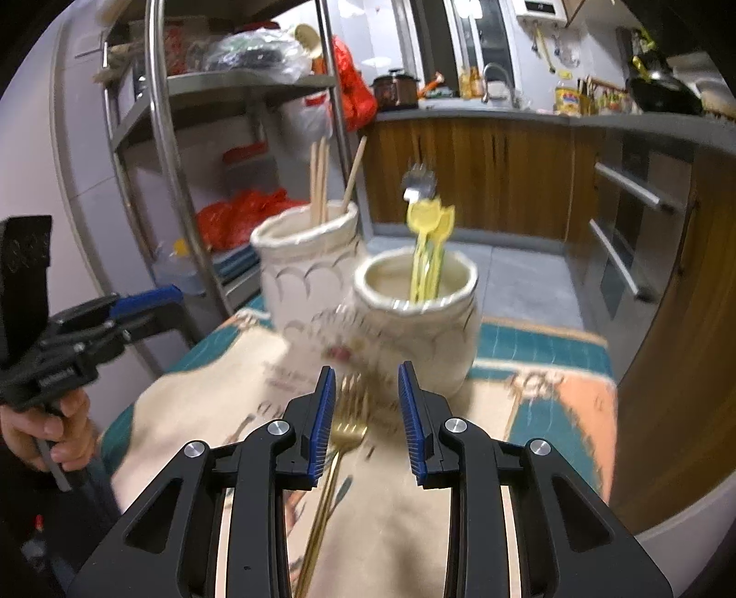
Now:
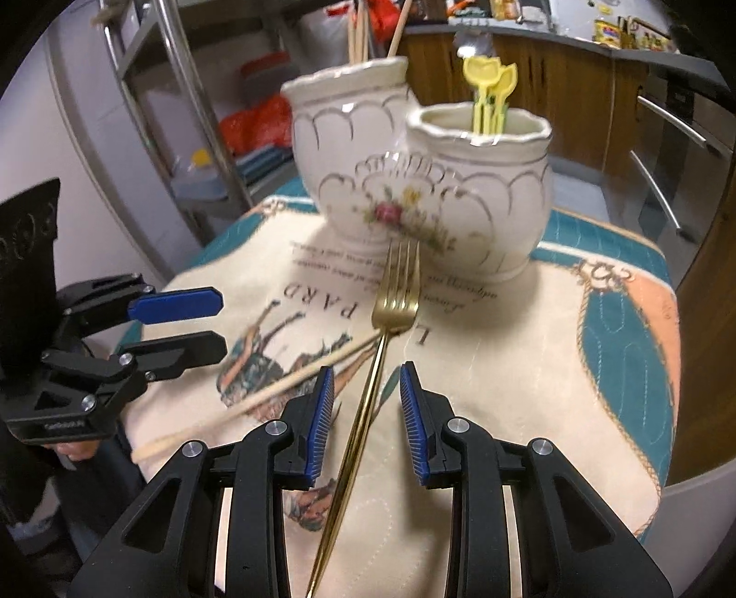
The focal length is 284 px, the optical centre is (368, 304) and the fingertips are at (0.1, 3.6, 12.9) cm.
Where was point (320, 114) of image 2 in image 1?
[283, 272]
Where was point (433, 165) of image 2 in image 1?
[372, 324]
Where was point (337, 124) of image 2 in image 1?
[297, 284]
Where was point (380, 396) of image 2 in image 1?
[335, 498]
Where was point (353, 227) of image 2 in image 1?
[313, 360]
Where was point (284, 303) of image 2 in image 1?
[258, 418]
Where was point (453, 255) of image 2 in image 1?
[393, 389]
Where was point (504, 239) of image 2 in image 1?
[433, 377]
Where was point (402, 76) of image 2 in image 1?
[352, 232]
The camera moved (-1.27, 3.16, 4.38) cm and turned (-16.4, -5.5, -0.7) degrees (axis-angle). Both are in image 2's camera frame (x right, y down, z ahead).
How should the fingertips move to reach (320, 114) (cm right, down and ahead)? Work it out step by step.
Same point in image 1: (283, 272)
Lens distortion: too large to triangulate
Depth ≈ 12.9 cm
Right of the camera ≈ -2.6 cm
Down from the camera ≈ -10.4 cm
From the fingertips = (right, down, depth) − fingertips = (-2.6, -10.4, 12.9) − (0.1, 3.6, 12.9) = (-2.7, -14.0, 0.0) cm
Between the fingers? no
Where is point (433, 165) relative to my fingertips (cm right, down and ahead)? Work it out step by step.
Same point in image 1: (372, 324)
Lens distortion: too large to triangulate
Depth ≈ 12.6 cm
Right of the camera ≈ 3.2 cm
Down from the camera ≈ -6.9 cm
From the fingertips = (right, down, depth) − fingertips = (3.2, -6.9, 12.6) − (0.1, 3.6, 12.9) = (3.1, -10.5, -0.3) cm
Between the fingers? no
